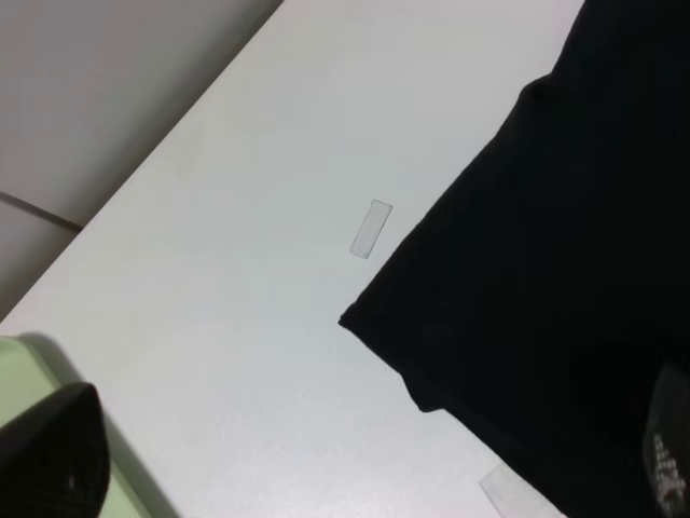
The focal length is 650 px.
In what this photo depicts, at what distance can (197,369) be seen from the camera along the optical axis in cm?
33.4

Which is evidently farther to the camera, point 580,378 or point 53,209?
point 53,209

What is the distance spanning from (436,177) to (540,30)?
0.088 metres

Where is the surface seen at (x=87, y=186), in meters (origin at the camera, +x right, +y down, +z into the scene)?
(-0.148, -0.040, 0.382)

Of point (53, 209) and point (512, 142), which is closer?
point (512, 142)

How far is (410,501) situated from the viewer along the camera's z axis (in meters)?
0.280

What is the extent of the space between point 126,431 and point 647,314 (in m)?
0.252

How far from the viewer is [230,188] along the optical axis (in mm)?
360

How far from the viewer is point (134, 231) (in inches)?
14.71

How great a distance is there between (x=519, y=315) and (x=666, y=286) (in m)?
0.057

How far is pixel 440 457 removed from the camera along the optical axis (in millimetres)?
281

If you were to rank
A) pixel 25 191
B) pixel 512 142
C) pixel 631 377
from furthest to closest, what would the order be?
1. pixel 25 191
2. pixel 512 142
3. pixel 631 377

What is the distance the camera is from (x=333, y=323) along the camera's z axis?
31.6cm

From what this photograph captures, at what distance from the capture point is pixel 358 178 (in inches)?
13.18

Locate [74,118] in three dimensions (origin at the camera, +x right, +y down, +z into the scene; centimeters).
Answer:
(-14.2, -7.3, 34.9)

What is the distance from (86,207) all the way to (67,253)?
0.029m

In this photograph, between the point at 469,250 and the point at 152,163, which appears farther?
the point at 152,163

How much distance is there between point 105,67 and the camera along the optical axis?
1.117ft

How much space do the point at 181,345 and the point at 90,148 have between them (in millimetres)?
124

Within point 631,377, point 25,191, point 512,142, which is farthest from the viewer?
point 25,191

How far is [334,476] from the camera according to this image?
294 millimetres

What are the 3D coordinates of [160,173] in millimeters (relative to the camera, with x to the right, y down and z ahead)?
(-106, -48, 379)

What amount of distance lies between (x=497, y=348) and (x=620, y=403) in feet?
0.166
